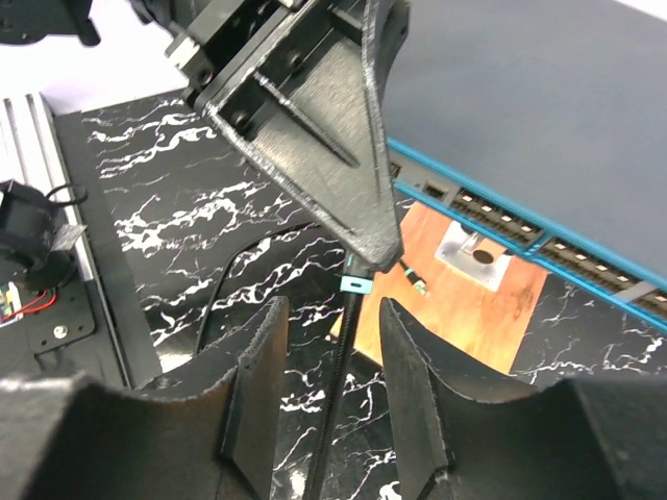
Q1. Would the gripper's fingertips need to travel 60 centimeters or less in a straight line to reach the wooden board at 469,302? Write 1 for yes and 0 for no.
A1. 1

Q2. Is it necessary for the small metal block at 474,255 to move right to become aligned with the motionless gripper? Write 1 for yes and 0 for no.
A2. 0

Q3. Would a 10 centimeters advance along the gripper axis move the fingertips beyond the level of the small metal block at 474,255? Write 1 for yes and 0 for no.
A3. 0

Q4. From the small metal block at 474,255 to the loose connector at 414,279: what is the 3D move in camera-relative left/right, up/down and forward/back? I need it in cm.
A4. 7.5 centimeters left, then 3.2 centimeters down, then 1.9 centimeters forward

